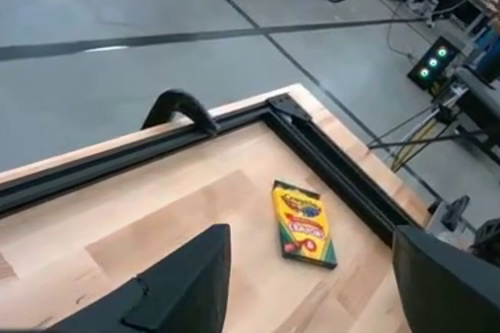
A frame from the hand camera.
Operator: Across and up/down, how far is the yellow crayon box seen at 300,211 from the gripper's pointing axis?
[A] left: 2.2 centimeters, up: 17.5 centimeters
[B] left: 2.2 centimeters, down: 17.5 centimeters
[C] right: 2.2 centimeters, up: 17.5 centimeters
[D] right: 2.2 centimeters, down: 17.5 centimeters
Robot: D
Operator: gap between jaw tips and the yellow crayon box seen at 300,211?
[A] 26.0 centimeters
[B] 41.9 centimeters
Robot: B
